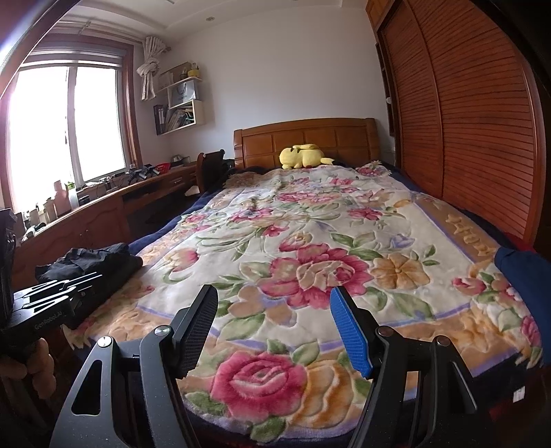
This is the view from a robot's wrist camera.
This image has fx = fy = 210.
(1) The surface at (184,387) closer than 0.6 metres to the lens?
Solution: yes
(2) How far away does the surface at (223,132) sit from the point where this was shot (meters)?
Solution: 2.07 metres
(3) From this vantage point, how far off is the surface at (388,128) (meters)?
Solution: 1.73 metres
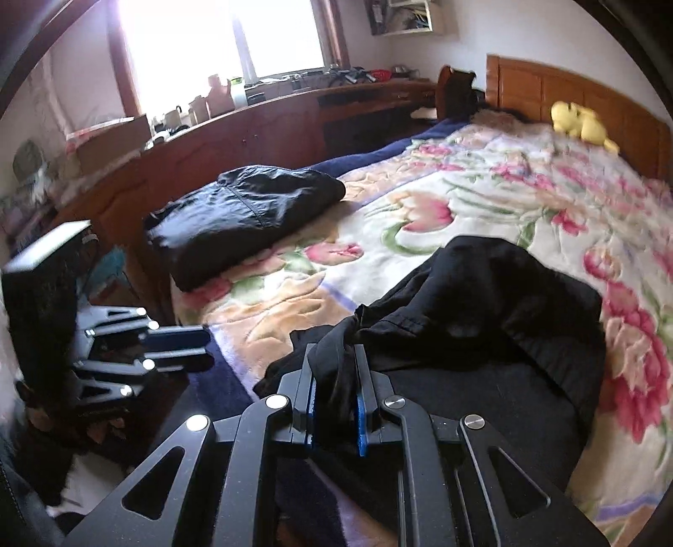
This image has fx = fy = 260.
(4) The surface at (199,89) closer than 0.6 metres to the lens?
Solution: no
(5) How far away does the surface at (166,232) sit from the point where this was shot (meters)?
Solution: 0.45 metres
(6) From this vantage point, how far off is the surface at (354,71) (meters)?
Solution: 1.22 metres
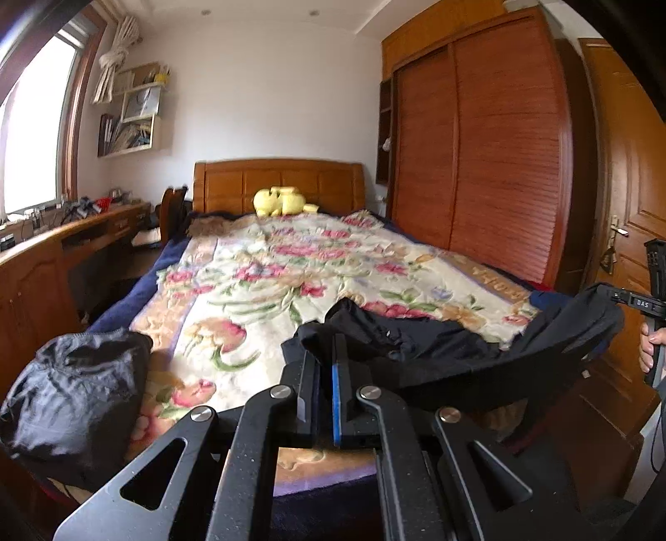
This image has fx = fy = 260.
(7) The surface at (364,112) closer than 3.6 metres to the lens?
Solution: yes
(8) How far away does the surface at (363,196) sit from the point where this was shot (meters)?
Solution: 2.20 metres
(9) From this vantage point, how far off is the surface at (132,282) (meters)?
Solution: 1.02 metres
